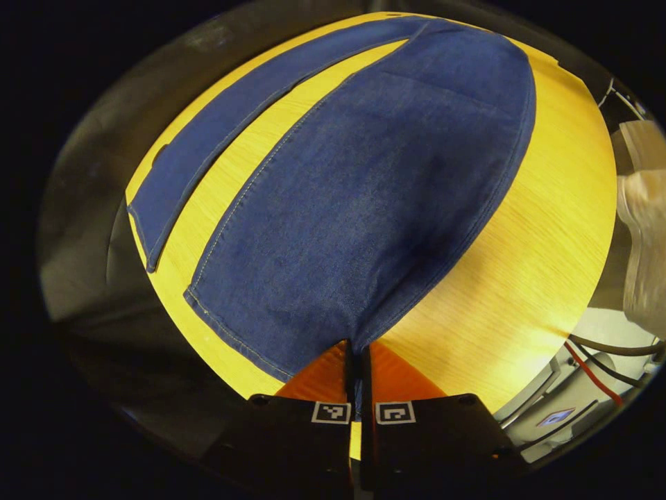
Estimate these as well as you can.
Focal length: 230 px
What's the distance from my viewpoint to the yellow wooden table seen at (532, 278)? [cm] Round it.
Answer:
The depth is 10cm.
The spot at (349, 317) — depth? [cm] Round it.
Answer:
Around 13cm.
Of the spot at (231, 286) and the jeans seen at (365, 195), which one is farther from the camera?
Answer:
Farther: the spot at (231, 286)
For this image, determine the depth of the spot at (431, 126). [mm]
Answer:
The spot at (431, 126) sits about 131mm away.
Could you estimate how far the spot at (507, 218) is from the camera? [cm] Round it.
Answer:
About 11cm.
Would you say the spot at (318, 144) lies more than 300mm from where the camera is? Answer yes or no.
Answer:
no
